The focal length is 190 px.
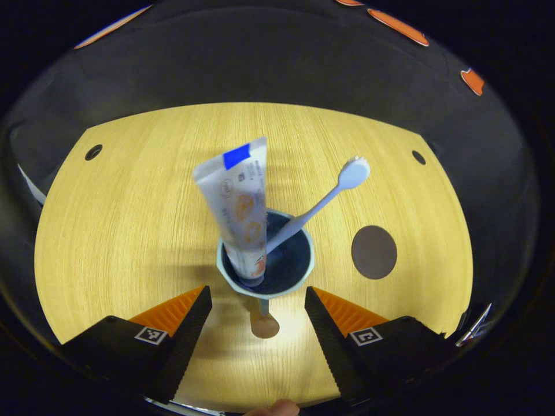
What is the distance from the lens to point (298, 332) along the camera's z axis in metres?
0.201

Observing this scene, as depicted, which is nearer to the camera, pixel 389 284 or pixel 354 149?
pixel 389 284

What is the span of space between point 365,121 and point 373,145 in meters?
0.112

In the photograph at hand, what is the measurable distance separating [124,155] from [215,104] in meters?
0.252

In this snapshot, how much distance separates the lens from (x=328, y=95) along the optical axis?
33.4cm

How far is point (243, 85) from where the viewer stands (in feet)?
0.989

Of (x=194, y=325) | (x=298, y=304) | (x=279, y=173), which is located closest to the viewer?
(x=194, y=325)

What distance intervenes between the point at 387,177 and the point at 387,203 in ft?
0.258

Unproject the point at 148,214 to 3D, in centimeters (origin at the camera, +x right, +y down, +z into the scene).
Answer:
(-20.2, 1.1, 24.1)

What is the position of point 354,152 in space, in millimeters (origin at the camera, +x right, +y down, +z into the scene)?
(167, -134, 358)

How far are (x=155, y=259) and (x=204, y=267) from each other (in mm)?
77

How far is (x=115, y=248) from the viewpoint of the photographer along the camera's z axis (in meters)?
0.206

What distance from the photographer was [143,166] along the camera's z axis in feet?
0.893

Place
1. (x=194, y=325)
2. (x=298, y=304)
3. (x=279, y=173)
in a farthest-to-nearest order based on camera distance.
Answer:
(x=279, y=173) > (x=298, y=304) > (x=194, y=325)

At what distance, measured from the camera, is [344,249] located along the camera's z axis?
0.265 metres

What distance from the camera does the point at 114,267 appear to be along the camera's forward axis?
193mm

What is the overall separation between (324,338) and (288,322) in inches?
5.76

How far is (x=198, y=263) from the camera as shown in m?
0.226

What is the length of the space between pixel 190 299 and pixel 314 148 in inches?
13.53

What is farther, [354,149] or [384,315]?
[354,149]

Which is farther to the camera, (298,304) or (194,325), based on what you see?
(298,304)

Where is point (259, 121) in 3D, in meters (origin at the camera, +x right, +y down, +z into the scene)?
(-0.034, -0.213, 0.357)

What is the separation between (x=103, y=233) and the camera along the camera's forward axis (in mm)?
209
